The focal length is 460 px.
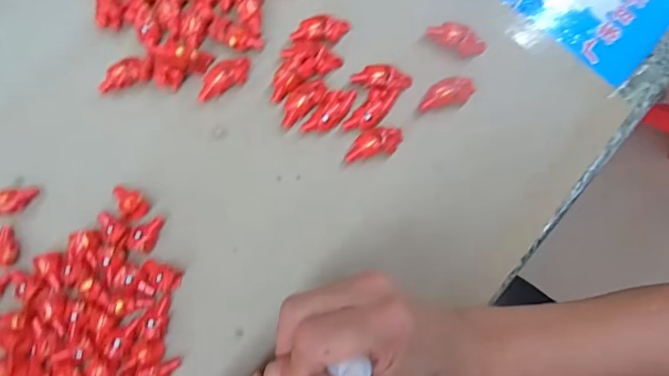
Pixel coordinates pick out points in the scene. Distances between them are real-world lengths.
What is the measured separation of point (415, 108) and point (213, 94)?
0.463 feet

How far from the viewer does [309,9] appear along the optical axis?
33.3 cm

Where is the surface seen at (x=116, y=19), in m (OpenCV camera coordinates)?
(-0.153, -0.119, 0.327)

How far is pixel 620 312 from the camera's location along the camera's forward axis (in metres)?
0.27

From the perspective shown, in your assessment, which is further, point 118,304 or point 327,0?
point 327,0

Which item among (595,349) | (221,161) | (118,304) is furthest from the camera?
(221,161)

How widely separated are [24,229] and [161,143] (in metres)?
0.10

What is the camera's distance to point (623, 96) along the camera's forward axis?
33.3cm

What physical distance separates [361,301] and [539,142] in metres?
0.19

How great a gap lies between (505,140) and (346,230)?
0.435 feet

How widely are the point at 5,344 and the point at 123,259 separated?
0.08 metres

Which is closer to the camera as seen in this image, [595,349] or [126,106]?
[595,349]

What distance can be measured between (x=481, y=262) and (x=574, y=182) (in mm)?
90

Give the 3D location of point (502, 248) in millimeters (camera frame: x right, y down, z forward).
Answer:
(118, 42, 321)

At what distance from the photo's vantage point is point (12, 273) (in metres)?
0.30

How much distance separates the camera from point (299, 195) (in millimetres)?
314

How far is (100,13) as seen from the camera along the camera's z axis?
1.069 feet

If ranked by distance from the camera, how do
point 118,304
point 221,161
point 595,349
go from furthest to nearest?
1. point 221,161
2. point 118,304
3. point 595,349

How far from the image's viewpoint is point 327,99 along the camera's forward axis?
1.040 feet

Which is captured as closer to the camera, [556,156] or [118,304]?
[118,304]

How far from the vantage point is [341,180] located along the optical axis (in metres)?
0.32

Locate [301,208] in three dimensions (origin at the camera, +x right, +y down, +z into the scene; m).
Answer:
(-0.022, 0.013, 0.314)

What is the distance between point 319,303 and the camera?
0.24m
